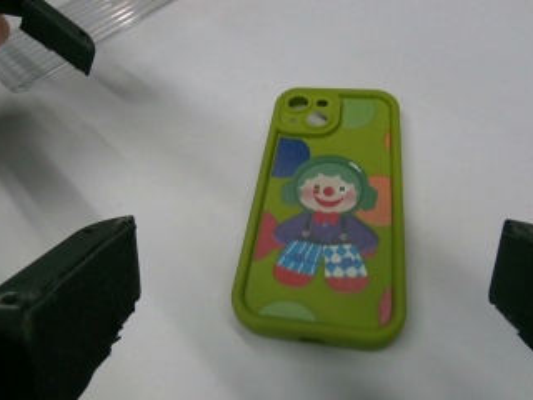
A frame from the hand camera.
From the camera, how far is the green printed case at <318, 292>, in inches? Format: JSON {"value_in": 6.2}
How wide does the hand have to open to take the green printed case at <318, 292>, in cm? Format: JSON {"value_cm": 7.4}
